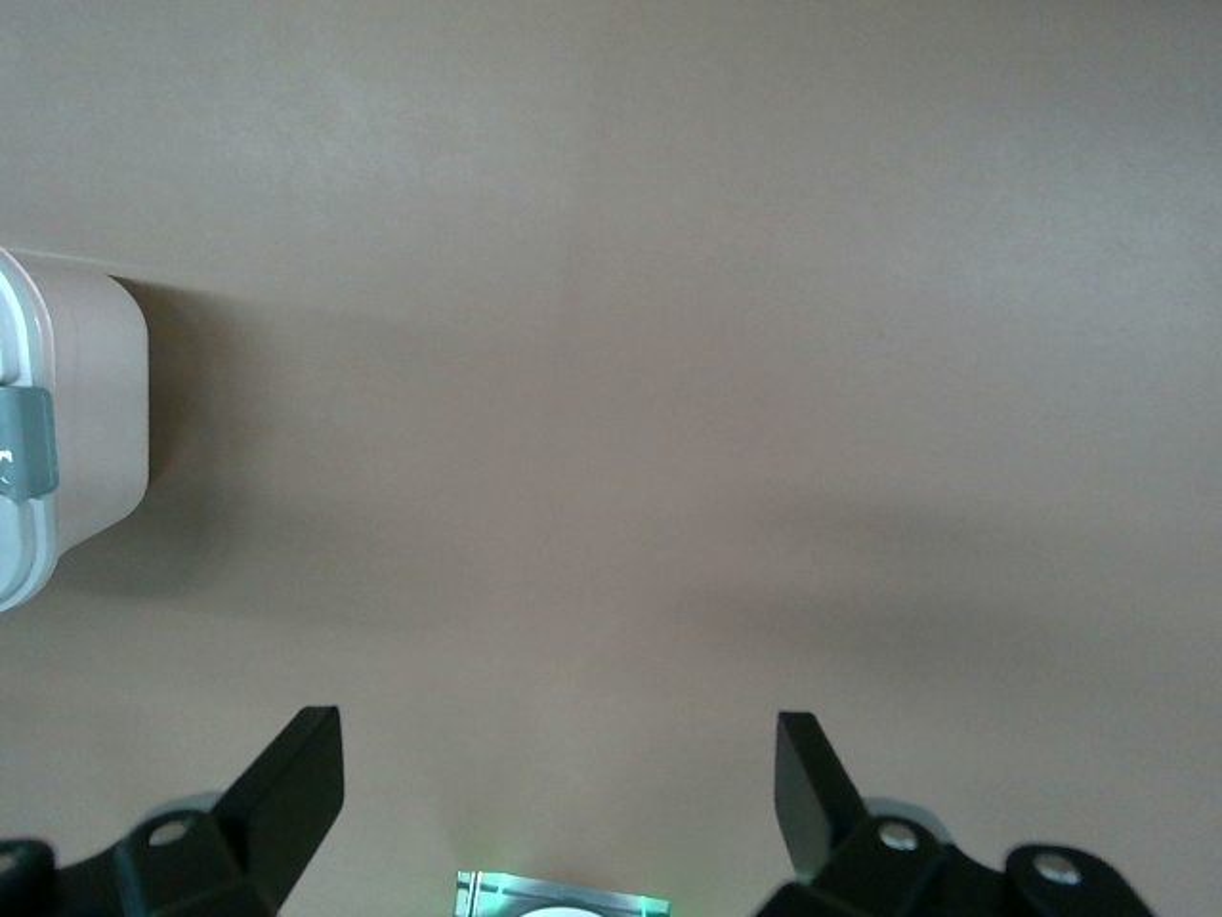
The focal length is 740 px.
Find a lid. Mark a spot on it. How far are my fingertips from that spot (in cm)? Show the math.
Where the fingertips would meet: at (567, 730), depth ≈ 16.4 cm
Lid: at (27, 405), depth ≈ 41.6 cm
Ahead = object depth - fingertip depth = 41.6 - 16.4 = 25.2 cm
Right of the fingertips ≈ -32.3 cm
Down from the fingertips ≈ -9.1 cm
Total distance = √(ahead² + right² + down²) = √(25.2² + (-32.3)² + (-9.1)²) = 42.0 cm
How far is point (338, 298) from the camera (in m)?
0.55
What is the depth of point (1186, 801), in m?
0.63
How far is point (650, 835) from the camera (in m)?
0.66
